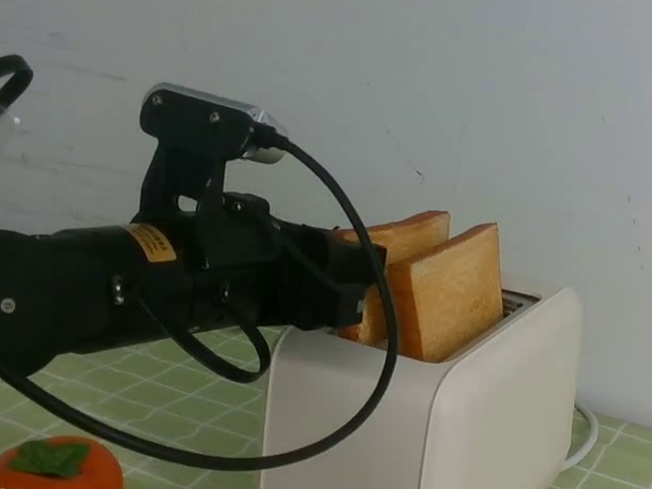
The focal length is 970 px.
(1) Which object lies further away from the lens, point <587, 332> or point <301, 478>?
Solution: point <587, 332>
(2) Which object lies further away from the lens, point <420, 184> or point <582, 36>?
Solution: point <420, 184>
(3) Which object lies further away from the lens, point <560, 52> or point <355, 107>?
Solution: point <355, 107>
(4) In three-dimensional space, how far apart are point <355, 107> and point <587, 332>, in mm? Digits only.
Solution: 294
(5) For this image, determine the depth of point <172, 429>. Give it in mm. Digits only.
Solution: 819
